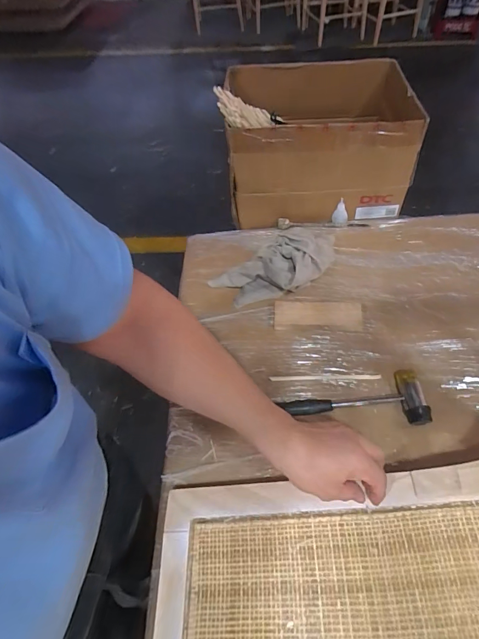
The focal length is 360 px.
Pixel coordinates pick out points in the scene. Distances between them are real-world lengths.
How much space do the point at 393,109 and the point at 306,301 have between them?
0.565 metres

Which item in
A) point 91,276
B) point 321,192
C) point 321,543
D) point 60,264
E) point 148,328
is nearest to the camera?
point 60,264

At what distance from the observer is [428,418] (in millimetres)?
558

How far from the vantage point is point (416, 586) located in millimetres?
436

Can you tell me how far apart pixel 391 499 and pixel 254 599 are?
202 millimetres

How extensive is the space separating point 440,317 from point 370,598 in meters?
0.447

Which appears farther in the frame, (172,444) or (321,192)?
(321,192)

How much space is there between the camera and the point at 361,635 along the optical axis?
0.434 metres

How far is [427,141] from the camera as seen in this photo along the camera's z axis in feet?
7.005

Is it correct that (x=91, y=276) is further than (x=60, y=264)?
Yes

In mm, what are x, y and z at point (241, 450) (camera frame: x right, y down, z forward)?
(6, 195, 596)

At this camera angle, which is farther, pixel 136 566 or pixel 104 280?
pixel 136 566

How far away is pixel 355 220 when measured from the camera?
81.7 cm

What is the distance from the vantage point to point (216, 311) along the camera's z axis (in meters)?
0.732

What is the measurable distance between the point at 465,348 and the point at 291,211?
1.473 ft

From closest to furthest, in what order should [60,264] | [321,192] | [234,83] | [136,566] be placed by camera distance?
1. [60,264]
2. [321,192]
3. [234,83]
4. [136,566]

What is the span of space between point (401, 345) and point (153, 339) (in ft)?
1.507

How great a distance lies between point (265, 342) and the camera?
68.5cm

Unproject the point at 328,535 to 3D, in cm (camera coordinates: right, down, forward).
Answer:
(11.3, 26.2, 48.7)

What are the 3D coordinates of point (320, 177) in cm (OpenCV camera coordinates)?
(17.0, -30.0, 71.8)

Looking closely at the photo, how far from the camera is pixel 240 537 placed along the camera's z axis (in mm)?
515

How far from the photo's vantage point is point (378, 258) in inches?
29.53

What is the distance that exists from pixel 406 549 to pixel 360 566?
0.058 meters
